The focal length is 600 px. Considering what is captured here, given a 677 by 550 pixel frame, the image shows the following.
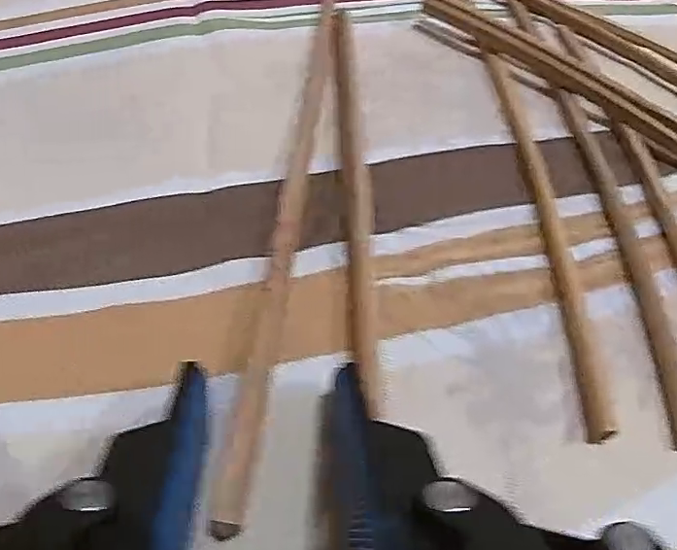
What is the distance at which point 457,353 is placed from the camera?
145 millimetres

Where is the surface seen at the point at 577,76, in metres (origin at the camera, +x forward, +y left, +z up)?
(0.225, -0.101, 0.080)

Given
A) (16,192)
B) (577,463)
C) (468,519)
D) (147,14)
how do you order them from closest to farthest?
(468,519) < (577,463) < (16,192) < (147,14)

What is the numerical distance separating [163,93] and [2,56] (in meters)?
0.09

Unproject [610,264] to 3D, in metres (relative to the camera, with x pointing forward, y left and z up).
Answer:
(0.169, -0.083, 0.002)

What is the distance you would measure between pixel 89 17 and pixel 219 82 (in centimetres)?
9.1

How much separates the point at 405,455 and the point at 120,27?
0.741 ft

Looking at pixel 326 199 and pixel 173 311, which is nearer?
pixel 173 311

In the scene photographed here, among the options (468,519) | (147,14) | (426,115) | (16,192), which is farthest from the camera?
(147,14)

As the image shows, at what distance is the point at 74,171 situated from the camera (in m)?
0.17

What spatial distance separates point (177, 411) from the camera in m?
0.10

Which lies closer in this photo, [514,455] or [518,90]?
[514,455]

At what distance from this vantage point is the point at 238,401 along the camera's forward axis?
0.431ft

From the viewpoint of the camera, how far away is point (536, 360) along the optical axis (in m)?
0.15

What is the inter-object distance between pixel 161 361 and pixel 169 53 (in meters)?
0.14

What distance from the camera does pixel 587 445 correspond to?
0.430 ft

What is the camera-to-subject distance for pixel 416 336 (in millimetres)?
148

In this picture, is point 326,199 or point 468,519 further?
point 326,199

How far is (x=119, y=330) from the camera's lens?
13.9cm

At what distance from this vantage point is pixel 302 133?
195mm

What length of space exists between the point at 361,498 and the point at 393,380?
0.06 metres

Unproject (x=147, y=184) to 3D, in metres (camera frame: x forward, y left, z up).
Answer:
(0.173, 0.058, 0.027)

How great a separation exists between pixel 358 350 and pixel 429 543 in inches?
2.74
